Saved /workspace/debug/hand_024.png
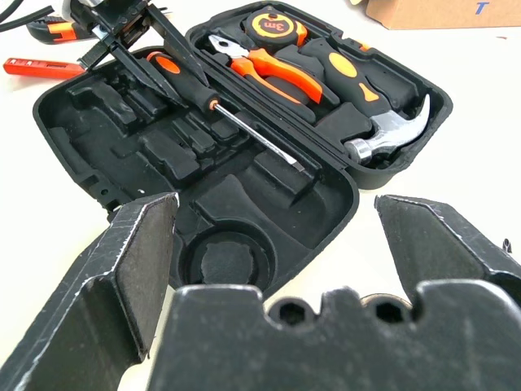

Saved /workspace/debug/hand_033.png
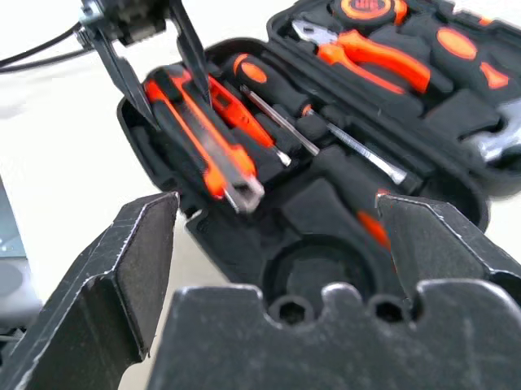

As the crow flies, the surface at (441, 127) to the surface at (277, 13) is 0.182 m.
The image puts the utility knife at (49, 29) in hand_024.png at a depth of 0.326 m.
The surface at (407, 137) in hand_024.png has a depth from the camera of 0.255 m.
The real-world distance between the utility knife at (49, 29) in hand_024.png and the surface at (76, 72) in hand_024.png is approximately 0.075 m.
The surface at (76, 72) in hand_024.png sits 0.298 m from the camera.
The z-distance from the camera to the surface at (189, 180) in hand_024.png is 0.236 m.
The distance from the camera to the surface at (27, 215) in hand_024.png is 0.226 m.
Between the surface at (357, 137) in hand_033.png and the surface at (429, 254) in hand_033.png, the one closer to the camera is the surface at (429, 254) in hand_033.png.
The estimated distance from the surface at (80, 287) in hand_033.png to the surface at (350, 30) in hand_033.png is 0.305 m.
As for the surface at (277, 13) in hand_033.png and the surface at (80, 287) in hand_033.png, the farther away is the surface at (277, 13) in hand_033.png.
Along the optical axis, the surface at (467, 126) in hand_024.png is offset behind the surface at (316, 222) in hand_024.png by 0.073 m.
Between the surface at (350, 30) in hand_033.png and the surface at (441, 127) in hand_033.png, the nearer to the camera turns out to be the surface at (441, 127) in hand_033.png.
